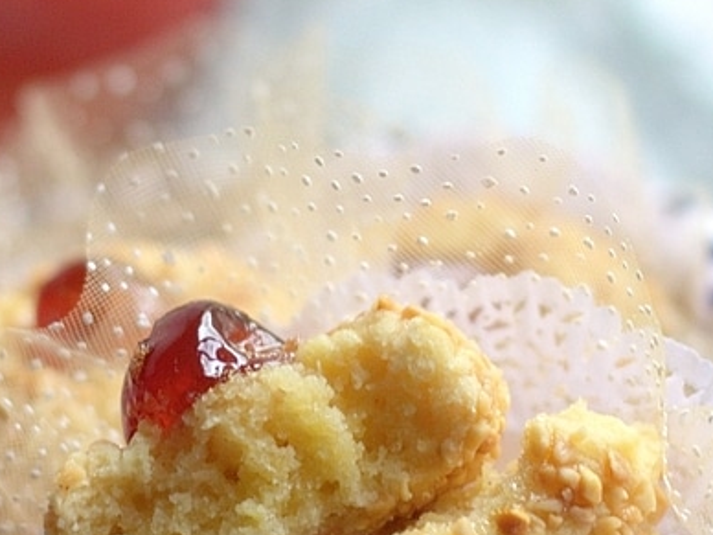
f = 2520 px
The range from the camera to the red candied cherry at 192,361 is 10.0 inches.
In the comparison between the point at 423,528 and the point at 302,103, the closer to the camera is the point at 423,528.
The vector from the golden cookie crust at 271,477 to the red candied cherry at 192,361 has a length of 0.6 inches.
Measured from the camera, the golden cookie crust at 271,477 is 9.8 inches away.
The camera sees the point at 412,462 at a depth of 9.9 inches.
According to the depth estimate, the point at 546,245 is 11.0 inches from the camera.
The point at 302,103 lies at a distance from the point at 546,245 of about 2.1 inches.
